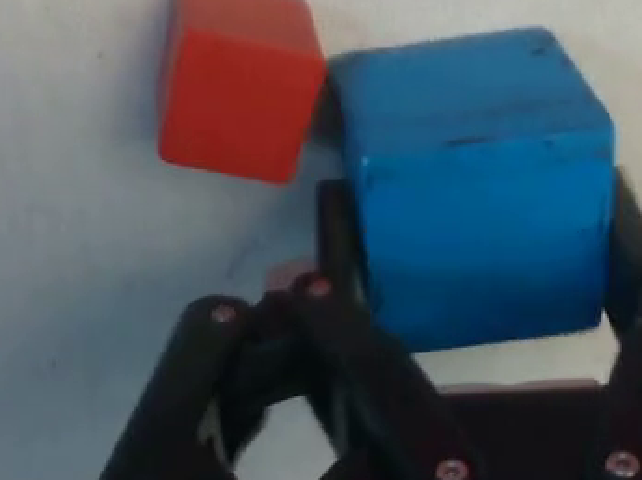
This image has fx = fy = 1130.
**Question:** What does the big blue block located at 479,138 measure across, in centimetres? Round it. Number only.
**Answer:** 5

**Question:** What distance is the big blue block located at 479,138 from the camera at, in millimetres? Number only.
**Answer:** 208

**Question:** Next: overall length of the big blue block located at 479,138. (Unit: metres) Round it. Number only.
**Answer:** 0.07

